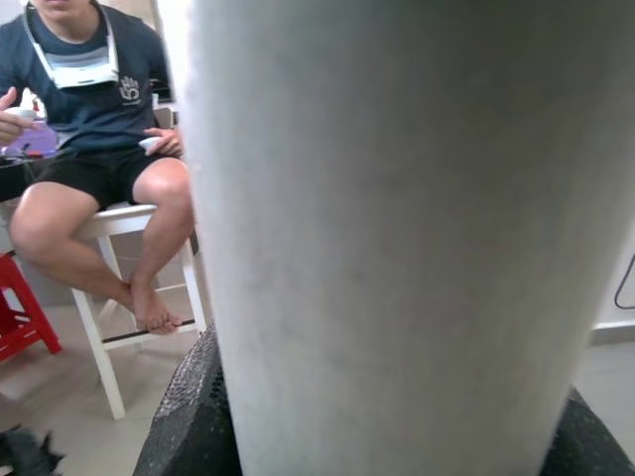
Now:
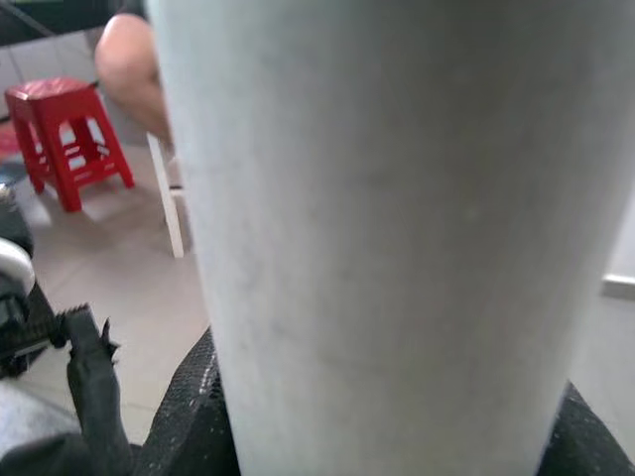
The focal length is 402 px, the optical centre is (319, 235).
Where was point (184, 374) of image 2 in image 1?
on the gripper
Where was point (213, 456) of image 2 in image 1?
on the gripper
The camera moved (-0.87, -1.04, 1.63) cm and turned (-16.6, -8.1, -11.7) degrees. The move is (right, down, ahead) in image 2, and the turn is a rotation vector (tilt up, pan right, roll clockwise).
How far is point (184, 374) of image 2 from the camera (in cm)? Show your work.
Same point in image 1: it moves with the camera, so can't triangulate
Depth ≈ 6.9 cm
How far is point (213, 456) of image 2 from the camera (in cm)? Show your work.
Same point in image 1: it moves with the camera, so can't triangulate
Depth ≈ 6.0 cm
